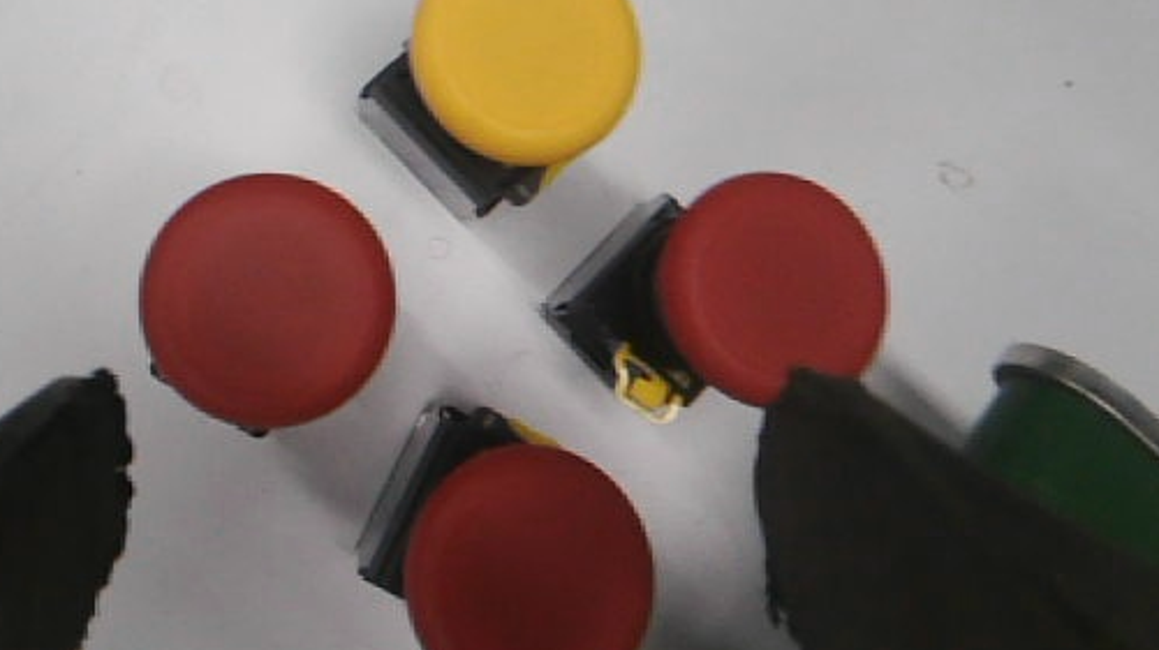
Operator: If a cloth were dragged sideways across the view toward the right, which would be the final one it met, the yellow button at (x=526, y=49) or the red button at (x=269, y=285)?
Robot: The yellow button
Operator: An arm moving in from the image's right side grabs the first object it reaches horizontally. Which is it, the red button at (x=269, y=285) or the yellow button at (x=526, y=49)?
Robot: The yellow button
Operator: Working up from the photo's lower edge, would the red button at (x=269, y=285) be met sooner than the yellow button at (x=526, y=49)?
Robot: Yes
